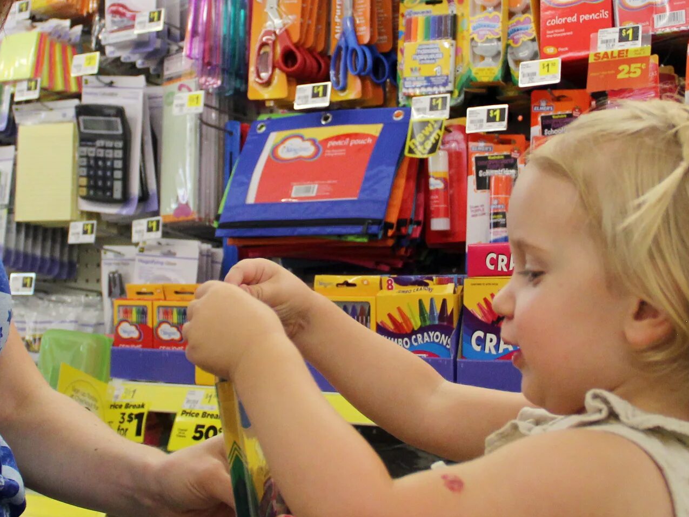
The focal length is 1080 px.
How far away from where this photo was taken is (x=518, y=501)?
831mm

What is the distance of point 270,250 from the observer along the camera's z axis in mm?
2641

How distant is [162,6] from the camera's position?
3.07 meters

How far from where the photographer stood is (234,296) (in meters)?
0.90

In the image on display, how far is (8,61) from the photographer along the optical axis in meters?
3.25

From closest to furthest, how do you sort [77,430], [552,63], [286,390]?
[286,390]
[77,430]
[552,63]

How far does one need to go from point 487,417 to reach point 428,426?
0.07 meters

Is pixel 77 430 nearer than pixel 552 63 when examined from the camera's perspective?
Yes

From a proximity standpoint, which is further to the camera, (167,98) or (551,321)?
(167,98)

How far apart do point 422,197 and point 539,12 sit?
500 millimetres

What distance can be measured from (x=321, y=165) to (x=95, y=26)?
3.98 ft

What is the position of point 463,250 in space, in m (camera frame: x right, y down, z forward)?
(0.30, -0.02, 2.70)

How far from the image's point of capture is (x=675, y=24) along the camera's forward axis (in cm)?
220

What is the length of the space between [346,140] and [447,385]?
1.43 metres

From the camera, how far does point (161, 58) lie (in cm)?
320

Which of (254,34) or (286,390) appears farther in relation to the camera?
(254,34)

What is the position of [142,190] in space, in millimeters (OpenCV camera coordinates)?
(-569, -193, 3037)

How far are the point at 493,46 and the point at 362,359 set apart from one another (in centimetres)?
143

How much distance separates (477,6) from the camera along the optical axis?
2474 millimetres

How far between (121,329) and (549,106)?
107 centimetres

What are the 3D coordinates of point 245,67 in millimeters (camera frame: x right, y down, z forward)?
(-275, -531, 2980)

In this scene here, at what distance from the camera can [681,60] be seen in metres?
2.40

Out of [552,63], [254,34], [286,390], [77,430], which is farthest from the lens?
[254,34]
